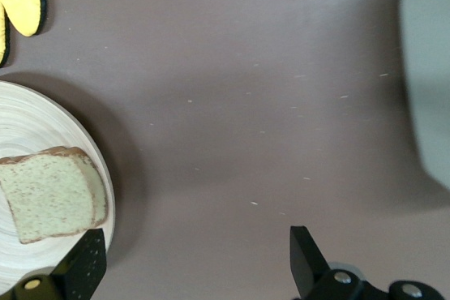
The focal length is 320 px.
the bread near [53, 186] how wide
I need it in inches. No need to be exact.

Roughly 5 in.

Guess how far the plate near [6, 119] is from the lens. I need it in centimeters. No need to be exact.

Roughly 40 cm.

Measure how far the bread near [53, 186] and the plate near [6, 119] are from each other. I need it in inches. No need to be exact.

Roughly 4 in.

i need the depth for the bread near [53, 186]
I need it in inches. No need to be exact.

Roughly 15 in.

